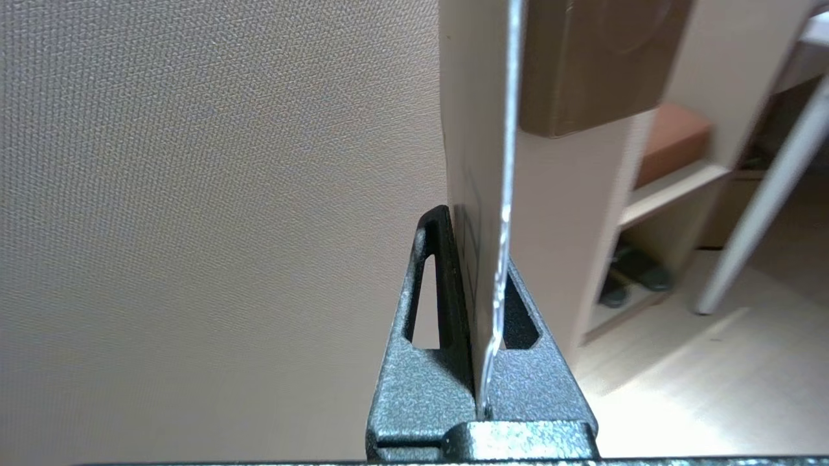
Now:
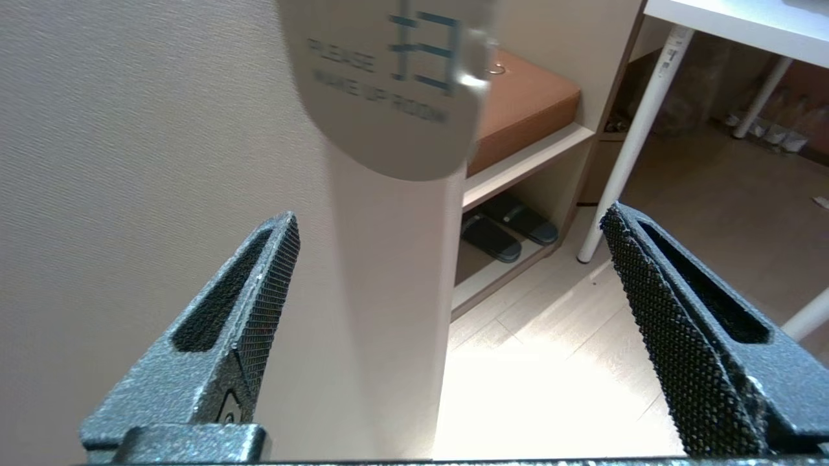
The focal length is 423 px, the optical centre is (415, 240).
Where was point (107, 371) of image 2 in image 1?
[241, 415]
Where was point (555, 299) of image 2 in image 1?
[665, 354]
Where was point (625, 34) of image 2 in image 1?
[773, 64]
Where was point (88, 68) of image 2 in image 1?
[276, 120]
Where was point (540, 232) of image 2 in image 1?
[650, 277]
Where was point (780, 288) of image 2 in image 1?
out of view
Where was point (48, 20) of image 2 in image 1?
[251, 73]
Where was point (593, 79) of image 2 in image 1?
[729, 113]
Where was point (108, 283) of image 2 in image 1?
[256, 331]
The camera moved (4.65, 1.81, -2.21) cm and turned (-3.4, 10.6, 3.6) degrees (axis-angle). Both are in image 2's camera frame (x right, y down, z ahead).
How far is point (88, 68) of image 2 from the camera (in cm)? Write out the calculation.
Match in image 1: (276, 120)
Lens distortion: small
With the camera's turn undone = (276, 120) rotated by (3.4, -10.6, -3.6) degrees = (170, 93)
Disparity in x = 170 − 88 = 82 px
Pixels from centre = 170 − 415 = -245 px
Depth = (focal length × move right − pixels from centre × move ahead) ÷ disparity = (423 × 4.65 − (-245) × (-2.21)) ÷ 82 = (1966.95 − 541.45) ÷ 82 = 1425.5 ÷ 82 = 17.4 cm
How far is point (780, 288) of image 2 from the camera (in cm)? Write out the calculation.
Match in image 1: out of view, so can't triangulate
Estimated depth ≈ 117.8 cm
